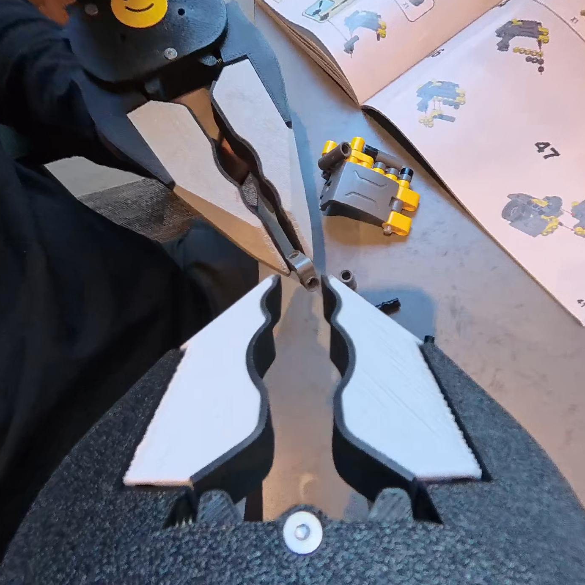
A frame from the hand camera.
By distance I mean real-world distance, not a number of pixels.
Q1. Find the distance between point <572, 569> and point <147, 410>.
A1. About 81 mm.

Q2. Give the depth of point <433, 519> relative to the camera.
A2. Maybe 57 mm.

Q3. How far is point <433, 519> located from point <404, 341>?
A3. Straight line: 48 mm.

Q4. Please determine how far apart point <261, 315> and point <75, 393> are.
A4. Roughly 161 mm in a straight line.

Q5. What is the depth value of point <261, 315>?
A5. Maybe 109 mm.

Q6. Work out how far point <75, 393> is from the camera's viewpoint.
A6. Close to 204 mm.

Q7. Work out how far point <34, 195> is from the camera's viewpoint.
A7. Around 253 mm.

Q8. distance from camera to point <147, 410>?
A8. It's roughly 76 mm from the lens.

